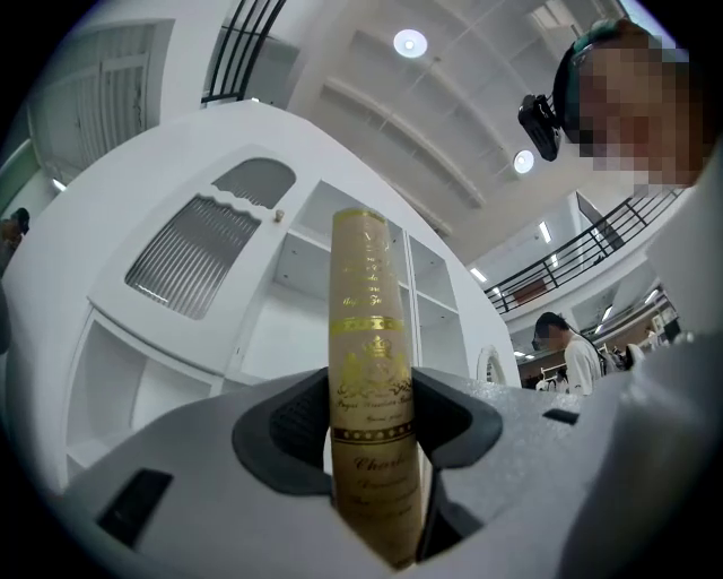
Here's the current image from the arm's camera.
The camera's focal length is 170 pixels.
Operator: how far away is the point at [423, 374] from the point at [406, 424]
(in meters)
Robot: Approx. 0.032 meters
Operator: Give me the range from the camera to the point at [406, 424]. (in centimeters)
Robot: Approx. 8.3 centimeters
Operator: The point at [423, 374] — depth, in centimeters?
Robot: Approx. 9.3 centimeters
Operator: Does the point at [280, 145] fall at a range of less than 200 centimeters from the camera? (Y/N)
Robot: Y
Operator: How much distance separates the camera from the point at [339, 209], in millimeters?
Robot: Approx. 648 millimeters
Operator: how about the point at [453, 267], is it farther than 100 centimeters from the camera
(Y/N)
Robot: Y
